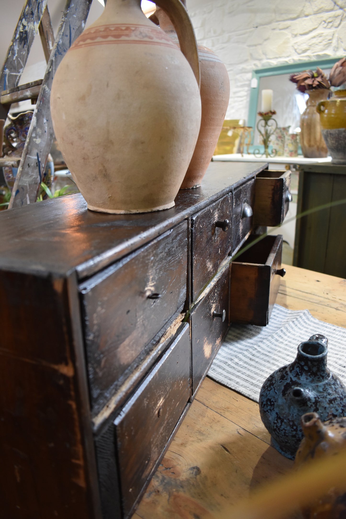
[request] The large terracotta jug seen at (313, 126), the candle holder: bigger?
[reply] the large terracotta jug
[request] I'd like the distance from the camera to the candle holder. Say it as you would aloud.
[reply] two hundred eleven centimetres
